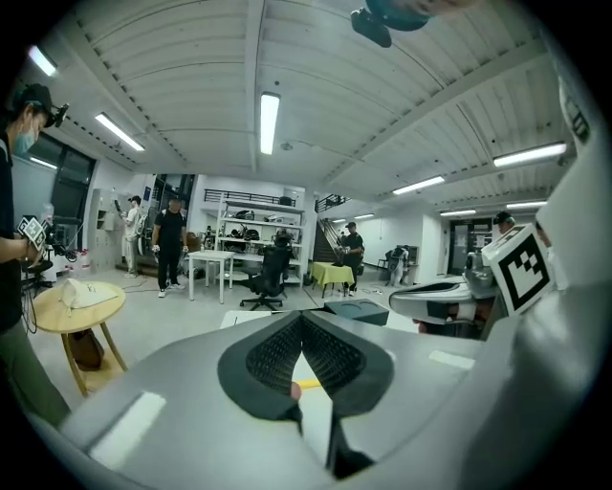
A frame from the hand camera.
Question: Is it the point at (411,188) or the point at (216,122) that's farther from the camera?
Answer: the point at (411,188)

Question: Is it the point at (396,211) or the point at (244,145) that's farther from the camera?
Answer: the point at (396,211)

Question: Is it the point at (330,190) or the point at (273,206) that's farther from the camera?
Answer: the point at (330,190)

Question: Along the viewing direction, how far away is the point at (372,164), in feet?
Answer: 9.0 feet

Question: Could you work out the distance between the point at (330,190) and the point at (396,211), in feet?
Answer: 9.7 feet

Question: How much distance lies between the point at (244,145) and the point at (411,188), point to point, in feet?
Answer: 12.0 feet

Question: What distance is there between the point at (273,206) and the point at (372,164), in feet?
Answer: 7.7 feet

